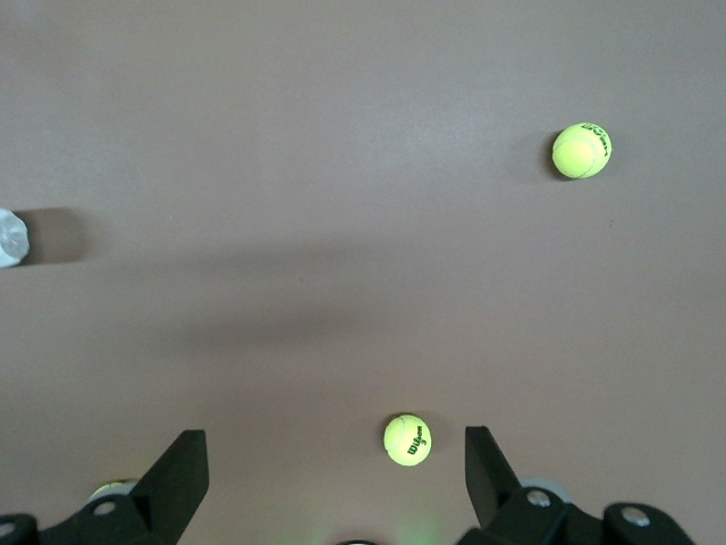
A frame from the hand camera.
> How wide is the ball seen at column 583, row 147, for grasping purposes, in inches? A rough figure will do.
3 inches
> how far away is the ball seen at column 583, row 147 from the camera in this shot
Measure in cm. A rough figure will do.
53 centimeters
